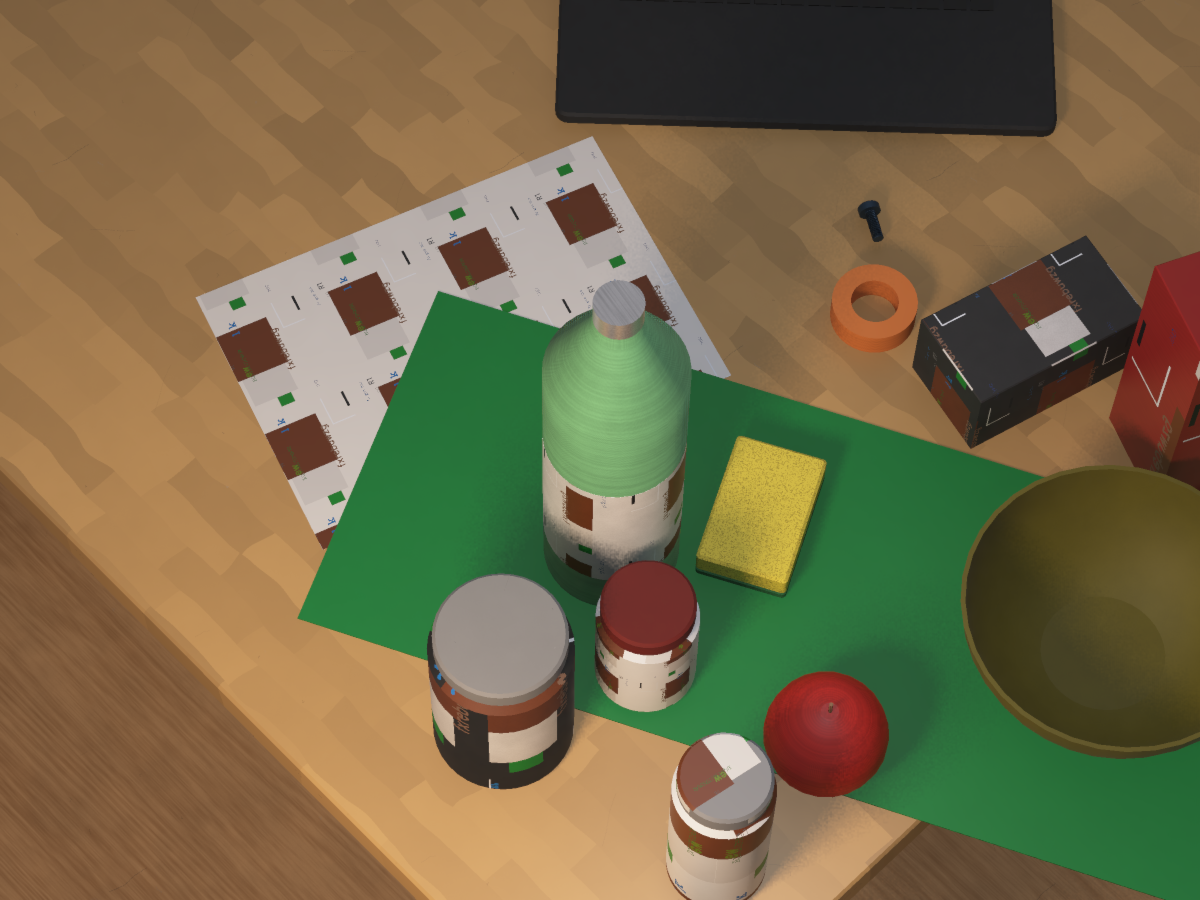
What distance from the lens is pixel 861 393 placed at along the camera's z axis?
7.397ft

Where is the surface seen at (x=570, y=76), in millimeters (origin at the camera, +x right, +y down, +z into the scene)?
(-20, -259, 2356)

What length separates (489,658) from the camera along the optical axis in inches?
79.00

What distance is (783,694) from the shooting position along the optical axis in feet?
6.854

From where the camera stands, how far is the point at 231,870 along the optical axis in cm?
283.7

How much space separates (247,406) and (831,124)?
449mm

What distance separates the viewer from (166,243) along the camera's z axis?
2303 mm

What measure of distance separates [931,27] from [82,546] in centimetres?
69.5

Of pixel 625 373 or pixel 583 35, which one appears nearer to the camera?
pixel 625 373

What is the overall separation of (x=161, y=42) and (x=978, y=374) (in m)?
0.630

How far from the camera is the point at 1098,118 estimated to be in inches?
92.87

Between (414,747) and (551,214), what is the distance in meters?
0.402

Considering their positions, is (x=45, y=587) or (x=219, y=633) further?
(x=45, y=587)

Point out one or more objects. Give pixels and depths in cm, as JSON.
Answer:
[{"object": "jar", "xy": [720, 818], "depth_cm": 195.9}]

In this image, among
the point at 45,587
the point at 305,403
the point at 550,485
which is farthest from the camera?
the point at 45,587

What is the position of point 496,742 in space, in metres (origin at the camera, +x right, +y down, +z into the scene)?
(-0.062, 0.176, 2.047)

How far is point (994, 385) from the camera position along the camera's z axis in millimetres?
2185

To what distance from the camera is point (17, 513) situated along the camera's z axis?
2991 mm
